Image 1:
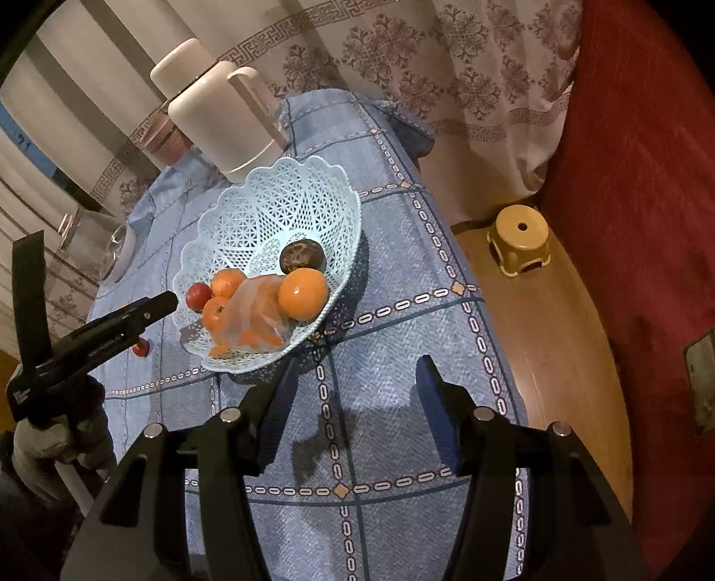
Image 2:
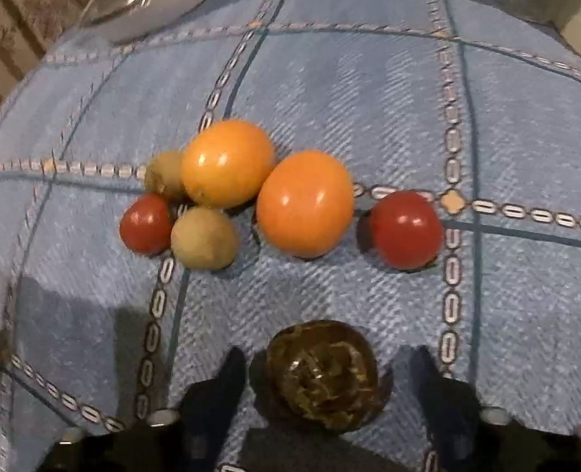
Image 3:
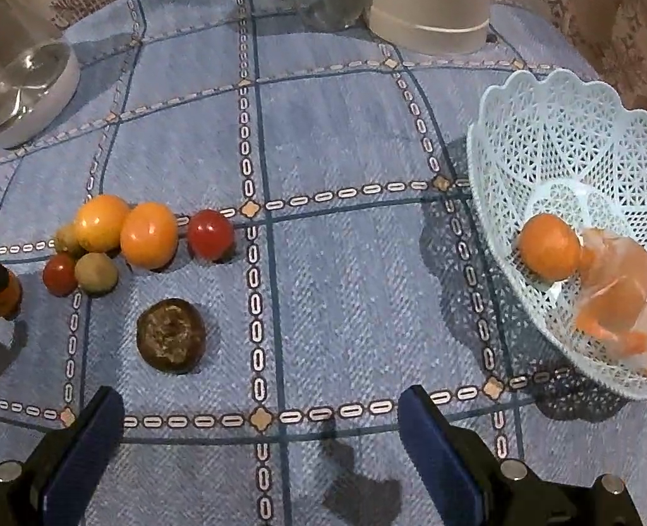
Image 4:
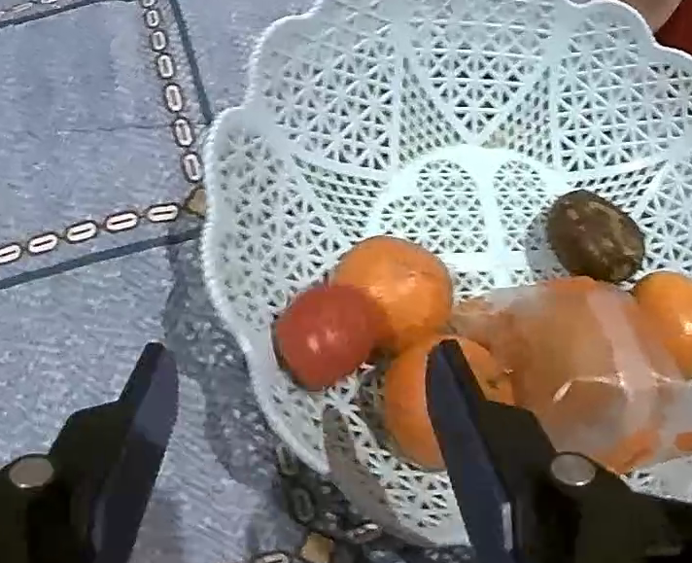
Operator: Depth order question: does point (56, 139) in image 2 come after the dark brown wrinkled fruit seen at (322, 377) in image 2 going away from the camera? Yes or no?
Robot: yes
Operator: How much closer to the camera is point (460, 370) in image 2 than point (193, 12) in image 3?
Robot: 0.246 meters
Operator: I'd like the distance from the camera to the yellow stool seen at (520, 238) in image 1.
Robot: ~0.769 meters
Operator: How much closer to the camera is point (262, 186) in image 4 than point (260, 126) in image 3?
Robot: 0.085 meters
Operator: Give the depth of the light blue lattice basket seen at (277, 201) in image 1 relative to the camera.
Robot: ~0.287 meters
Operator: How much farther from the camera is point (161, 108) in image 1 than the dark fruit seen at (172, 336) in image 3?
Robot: 0.074 meters
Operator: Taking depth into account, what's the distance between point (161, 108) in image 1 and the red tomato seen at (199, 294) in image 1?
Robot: ~0.315 meters
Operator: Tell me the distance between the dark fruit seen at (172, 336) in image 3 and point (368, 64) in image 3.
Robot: ~0.261 meters
